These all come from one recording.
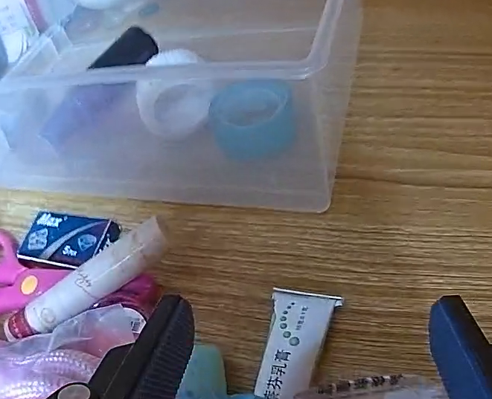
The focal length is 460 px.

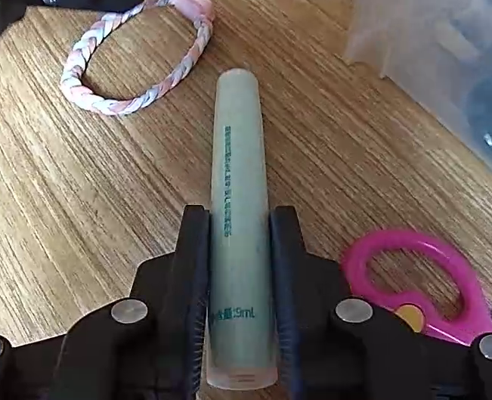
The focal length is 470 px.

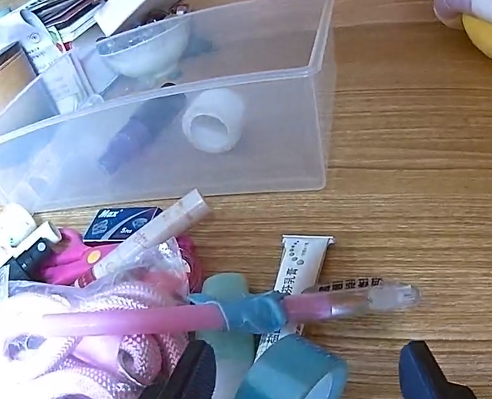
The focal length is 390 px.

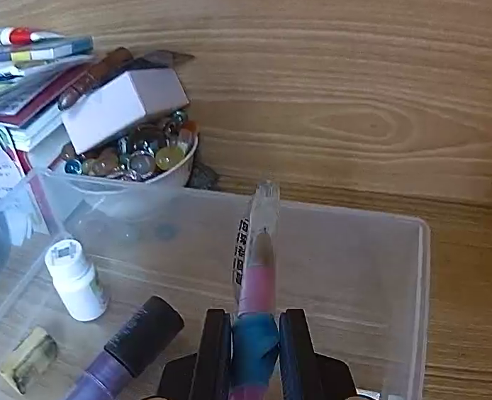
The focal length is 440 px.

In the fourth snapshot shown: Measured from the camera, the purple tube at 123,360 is 21.6 cm away.
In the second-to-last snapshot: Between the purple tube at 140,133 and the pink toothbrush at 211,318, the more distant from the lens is the purple tube.
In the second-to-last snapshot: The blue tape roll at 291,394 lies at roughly 10.0 cm from the camera.
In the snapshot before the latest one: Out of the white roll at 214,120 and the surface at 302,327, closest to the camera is the surface at 302,327.
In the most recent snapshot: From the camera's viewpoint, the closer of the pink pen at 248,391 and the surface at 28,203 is the pink pen at 248,391.
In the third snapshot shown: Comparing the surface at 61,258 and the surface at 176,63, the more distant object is the surface at 176,63.
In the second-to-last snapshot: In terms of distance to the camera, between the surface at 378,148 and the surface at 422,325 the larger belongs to the surface at 378,148.
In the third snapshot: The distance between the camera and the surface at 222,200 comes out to 22.9 cm.
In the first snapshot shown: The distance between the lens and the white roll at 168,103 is 15.0 cm.
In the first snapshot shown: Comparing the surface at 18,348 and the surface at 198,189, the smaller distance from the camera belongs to the surface at 18,348.
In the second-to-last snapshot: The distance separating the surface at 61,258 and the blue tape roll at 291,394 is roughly 17.8 cm.
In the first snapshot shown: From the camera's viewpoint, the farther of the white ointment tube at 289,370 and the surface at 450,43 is the surface at 450,43.
